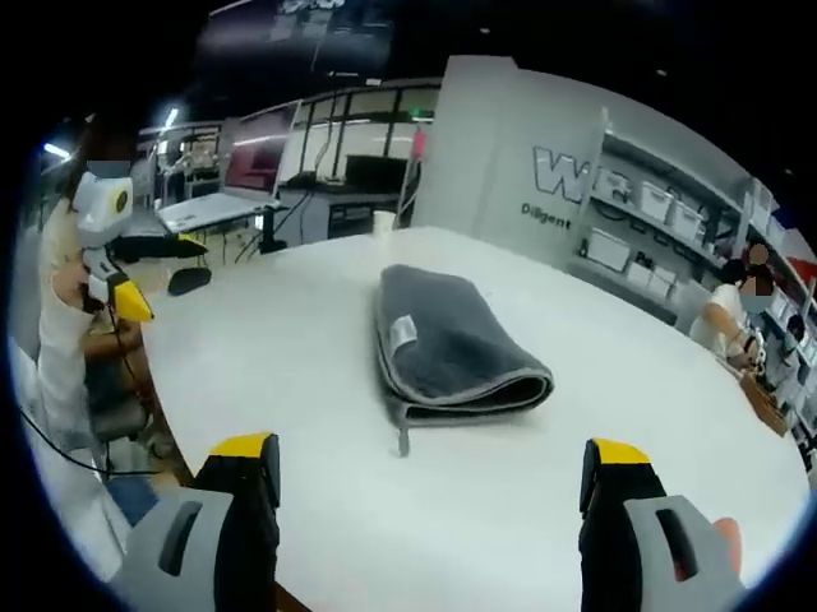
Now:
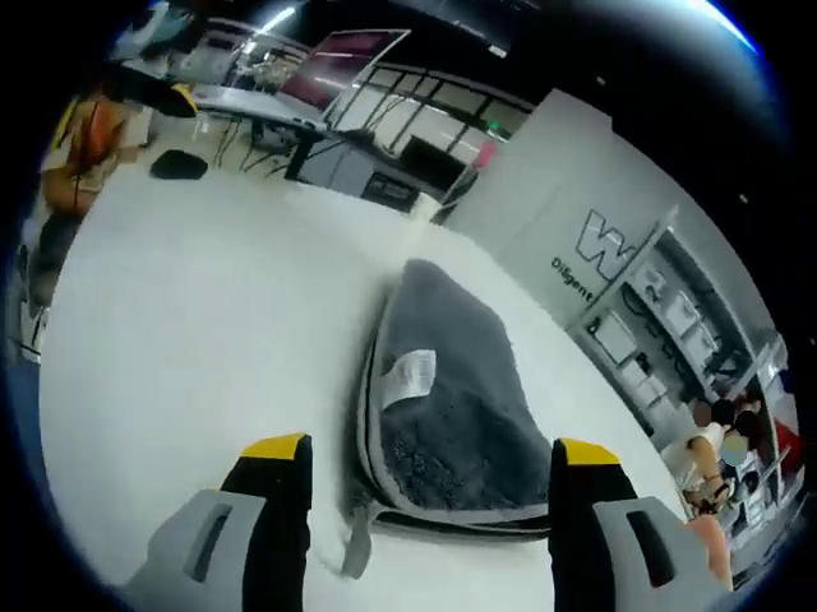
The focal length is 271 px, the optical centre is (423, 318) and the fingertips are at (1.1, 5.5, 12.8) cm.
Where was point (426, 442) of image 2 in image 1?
[424, 364]
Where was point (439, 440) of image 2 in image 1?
[433, 361]
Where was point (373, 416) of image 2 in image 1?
[388, 361]
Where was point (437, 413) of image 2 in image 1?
[426, 348]
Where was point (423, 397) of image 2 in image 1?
[412, 341]
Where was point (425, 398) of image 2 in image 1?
[415, 342]
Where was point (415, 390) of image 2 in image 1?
[405, 338]
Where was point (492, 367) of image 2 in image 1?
[466, 314]
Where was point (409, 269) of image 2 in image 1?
[383, 277]
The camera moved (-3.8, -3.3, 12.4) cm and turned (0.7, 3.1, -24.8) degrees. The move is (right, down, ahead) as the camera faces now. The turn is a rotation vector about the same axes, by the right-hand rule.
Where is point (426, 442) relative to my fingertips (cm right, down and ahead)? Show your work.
Match in image 1: (424, 364)
Lens distortion: too large to triangulate
Depth by eye ~ 15.1 cm
Right of the camera ~ 0.2 cm
Down from the camera ~ 7.5 cm
Offset = (right, down, depth) - fingertips = (0.2, 7.5, 15.1) - (1.1, 5.5, 12.8) = (-0.9, 2.0, 2.3) cm
Is that point where the fingertips would close? no
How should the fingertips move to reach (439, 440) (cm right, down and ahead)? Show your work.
Match in image 1: (433, 361)
Lens distortion: too large to triangulate
Depth by eye ~ 15.5 cm
Right of the camera ~ 1.0 cm
Down from the camera ~ 7.6 cm
Offset = (right, down, depth) - fingertips = (1.0, 7.6, 15.5) - (1.1, 5.5, 12.8) = (-0.1, 2.1, 2.7) cm
Is that point where the fingertips would close? no
